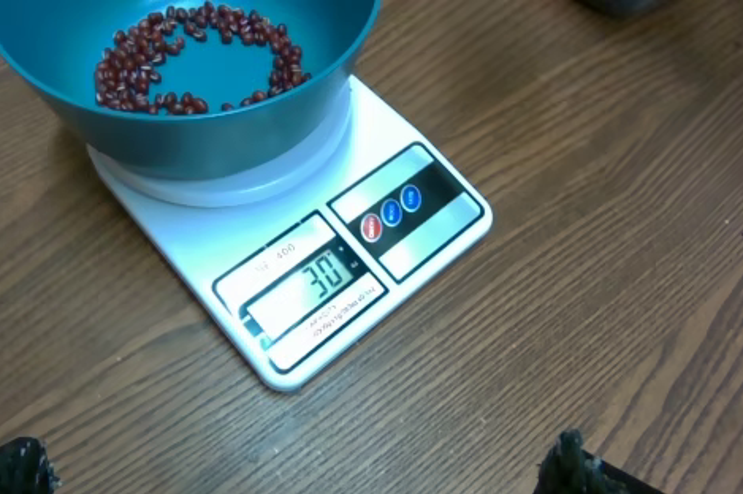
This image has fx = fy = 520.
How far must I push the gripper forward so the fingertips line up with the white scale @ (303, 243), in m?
0.167 meters more.
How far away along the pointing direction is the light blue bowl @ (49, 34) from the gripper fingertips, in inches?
7.6 inches more.
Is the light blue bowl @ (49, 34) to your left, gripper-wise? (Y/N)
Y.
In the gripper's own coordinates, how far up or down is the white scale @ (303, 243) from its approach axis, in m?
Shift 0.020 meters down.
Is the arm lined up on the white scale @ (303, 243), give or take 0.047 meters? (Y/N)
Y.
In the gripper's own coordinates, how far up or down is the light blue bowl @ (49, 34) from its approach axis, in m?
Go 0.073 meters up.
